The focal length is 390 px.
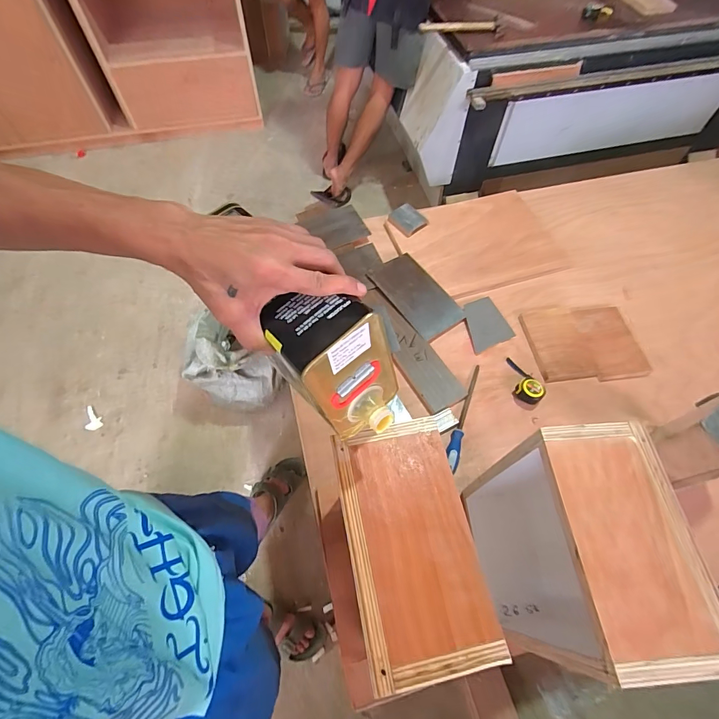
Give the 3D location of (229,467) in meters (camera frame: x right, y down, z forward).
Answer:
(-0.444, 0.369, 1.320)

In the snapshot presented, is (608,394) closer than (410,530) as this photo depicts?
No

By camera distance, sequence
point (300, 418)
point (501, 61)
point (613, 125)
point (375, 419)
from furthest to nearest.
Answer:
point (613, 125)
point (501, 61)
point (300, 418)
point (375, 419)

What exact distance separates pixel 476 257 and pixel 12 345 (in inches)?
69.95

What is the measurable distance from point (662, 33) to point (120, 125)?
2429 mm

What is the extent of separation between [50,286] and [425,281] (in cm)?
155.7

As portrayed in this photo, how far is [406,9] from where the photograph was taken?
1366 millimetres

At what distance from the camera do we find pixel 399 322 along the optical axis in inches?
40.97

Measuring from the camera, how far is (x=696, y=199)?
1.267 metres

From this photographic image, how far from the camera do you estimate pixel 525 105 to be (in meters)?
1.423

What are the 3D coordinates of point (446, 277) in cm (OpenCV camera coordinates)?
(25.1, -23.8, 112.0)

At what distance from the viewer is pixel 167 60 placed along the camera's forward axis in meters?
1.861

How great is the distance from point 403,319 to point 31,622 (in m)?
0.919

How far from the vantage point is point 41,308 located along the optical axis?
1584mm

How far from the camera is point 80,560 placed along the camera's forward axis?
27.8 cm

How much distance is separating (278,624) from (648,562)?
0.960 metres

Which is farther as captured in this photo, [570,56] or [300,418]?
[570,56]

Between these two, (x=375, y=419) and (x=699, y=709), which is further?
(x=699, y=709)

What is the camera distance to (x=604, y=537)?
438mm

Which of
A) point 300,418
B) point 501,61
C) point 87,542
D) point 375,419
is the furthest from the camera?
point 501,61

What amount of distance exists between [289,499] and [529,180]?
1.658 m

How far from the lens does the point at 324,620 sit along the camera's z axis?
3.624 ft

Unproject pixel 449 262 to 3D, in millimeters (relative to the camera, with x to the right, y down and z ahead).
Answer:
(267, -286, 1143)
